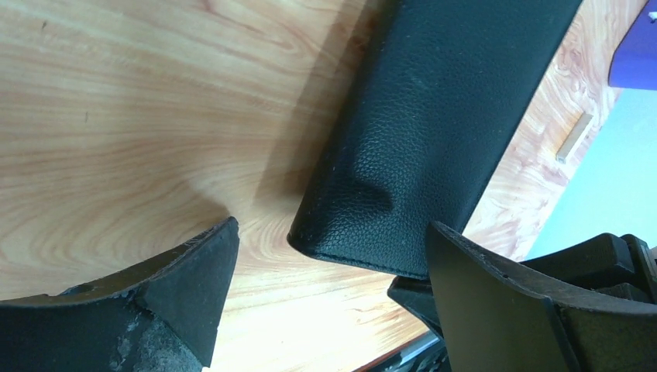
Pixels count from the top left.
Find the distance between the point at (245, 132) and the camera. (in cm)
13.7 cm
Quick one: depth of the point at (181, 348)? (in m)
0.093 m
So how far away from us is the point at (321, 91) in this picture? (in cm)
15.4 cm
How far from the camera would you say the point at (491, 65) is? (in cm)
16.7 cm
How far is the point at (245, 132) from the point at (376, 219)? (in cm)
7.3 cm
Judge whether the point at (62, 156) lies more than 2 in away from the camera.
yes
